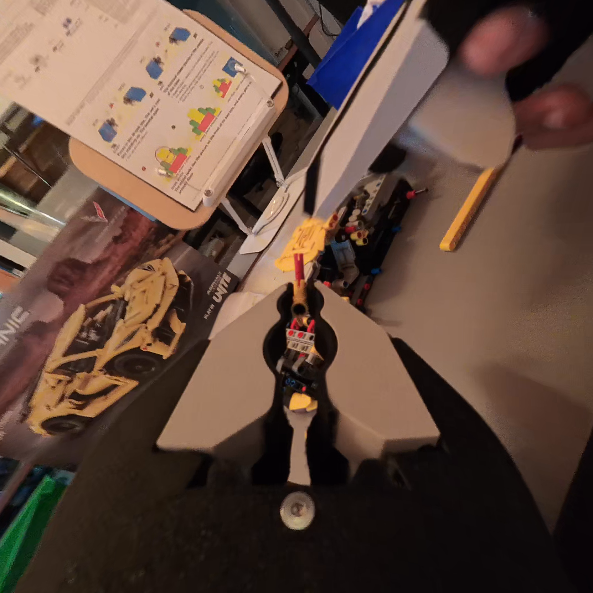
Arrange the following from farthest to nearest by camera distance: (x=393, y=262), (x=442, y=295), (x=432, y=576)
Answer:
(x=393, y=262) > (x=442, y=295) > (x=432, y=576)

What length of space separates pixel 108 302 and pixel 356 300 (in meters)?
0.39

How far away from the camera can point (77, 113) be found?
0.48 meters

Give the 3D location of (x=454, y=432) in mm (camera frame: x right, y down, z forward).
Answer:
(37, 32, 64)

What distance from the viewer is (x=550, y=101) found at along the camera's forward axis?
0.385ft

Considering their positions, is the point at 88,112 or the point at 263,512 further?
the point at 88,112

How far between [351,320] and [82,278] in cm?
47.4

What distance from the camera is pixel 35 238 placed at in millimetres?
3314

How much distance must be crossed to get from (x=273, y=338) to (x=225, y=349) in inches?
0.65

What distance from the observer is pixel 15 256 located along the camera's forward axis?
3.01 metres

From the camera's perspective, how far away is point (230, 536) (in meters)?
0.04

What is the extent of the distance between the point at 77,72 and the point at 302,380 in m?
0.61

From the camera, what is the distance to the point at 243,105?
1.690ft

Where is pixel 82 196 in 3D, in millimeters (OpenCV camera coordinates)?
(-2547, -1165, 3579)

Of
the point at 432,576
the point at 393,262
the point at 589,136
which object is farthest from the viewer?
the point at 393,262

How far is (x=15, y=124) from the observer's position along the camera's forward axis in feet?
9.98

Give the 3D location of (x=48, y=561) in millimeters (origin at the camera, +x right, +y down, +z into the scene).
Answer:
(-40, 44, 46)

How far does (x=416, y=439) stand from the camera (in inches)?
2.47

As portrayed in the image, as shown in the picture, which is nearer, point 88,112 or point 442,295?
point 442,295

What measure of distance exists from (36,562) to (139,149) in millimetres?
561

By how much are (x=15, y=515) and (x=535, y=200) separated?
8.179ft

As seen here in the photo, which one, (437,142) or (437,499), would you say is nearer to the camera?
(437,499)

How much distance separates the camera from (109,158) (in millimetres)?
479
